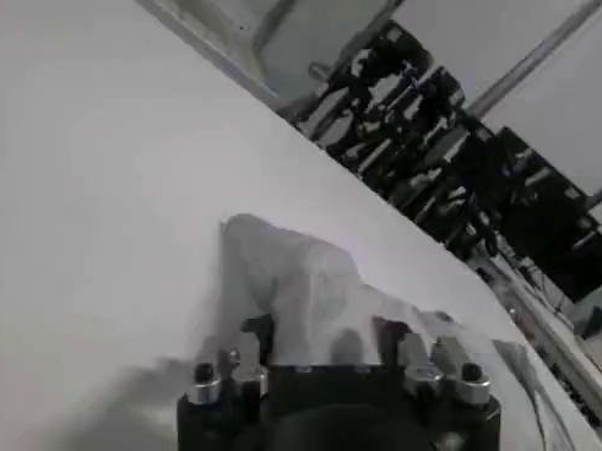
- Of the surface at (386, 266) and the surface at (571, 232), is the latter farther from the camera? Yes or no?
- yes
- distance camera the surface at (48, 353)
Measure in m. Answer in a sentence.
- I'd say 0.134 meters.
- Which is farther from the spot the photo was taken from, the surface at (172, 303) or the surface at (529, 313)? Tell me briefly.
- the surface at (529, 313)
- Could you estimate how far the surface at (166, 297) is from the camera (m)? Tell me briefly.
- Maybe 0.191 meters.
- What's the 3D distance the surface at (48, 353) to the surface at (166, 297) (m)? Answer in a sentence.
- I'd say 0.061 meters.
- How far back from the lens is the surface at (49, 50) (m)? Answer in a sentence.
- It's about 0.261 meters away.
